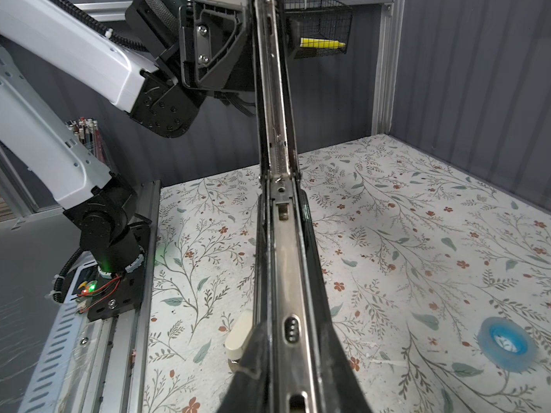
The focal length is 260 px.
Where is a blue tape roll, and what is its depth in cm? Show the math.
Location: (508, 346)
Endpoints: (493, 362), (519, 326)
Span in pixels = sqrt((519 - 493)^2 + (362 - 326)^2) = 44 px
True span: about 5.1 cm
Depth = focal length * true span / span in pixels = 260 * 5.1 / 44 = 30.1 cm
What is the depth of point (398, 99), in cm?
85.6
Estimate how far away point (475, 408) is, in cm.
26.6
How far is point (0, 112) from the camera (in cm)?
30.9
